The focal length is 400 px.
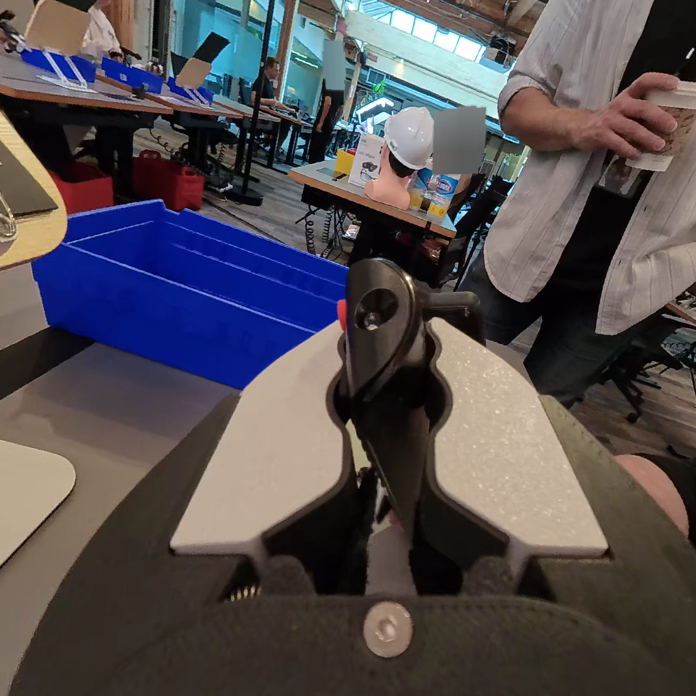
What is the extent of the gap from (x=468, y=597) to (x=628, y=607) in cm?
2.3

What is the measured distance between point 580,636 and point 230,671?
4.2cm

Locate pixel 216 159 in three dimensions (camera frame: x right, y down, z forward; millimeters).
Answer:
(-1237, -1843, 4104)

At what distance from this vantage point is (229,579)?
0.060 meters

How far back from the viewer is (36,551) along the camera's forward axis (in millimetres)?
259

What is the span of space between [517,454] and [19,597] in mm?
292

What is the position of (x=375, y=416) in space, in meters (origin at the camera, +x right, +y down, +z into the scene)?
(0.009, 0.018, 0.105)

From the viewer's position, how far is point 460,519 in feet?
0.213

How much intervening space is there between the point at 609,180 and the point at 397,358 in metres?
0.848

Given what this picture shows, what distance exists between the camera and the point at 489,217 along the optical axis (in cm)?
218.7

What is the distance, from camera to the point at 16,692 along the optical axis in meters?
0.051

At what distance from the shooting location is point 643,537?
58 mm

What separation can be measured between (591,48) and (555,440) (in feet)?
3.000

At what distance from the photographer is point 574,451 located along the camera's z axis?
0.073 m

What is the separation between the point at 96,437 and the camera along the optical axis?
13.41 inches

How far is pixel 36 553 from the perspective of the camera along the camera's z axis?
0.258 m

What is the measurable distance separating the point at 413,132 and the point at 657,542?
1.718 m

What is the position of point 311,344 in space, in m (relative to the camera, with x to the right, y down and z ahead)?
(-0.009, -0.001, 0.113)
